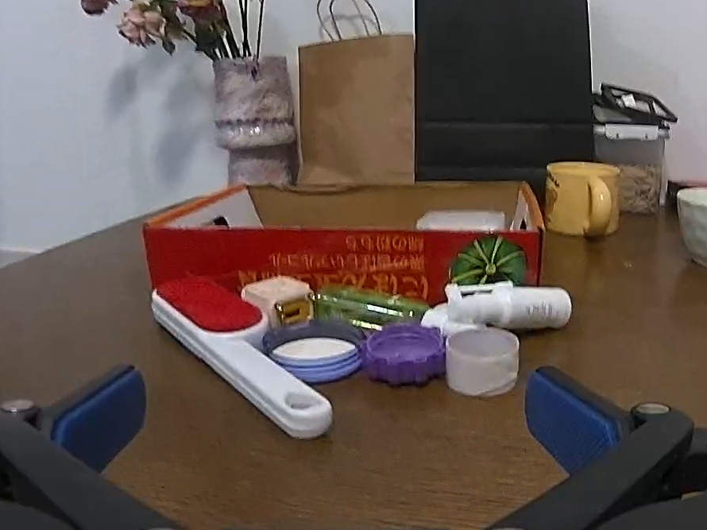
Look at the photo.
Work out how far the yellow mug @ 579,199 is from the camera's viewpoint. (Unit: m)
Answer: 0.647 m or so.
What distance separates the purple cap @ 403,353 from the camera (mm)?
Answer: I'd say 346 mm.
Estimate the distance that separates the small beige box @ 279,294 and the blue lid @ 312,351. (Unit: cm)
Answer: Straight line: 6.5 cm.
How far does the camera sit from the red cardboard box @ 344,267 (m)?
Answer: The camera is 0.459 m from the red cardboard box @ 344,267.
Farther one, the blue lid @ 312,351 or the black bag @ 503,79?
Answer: The black bag lies farther out.
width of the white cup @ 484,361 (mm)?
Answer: Approximately 43 mm.
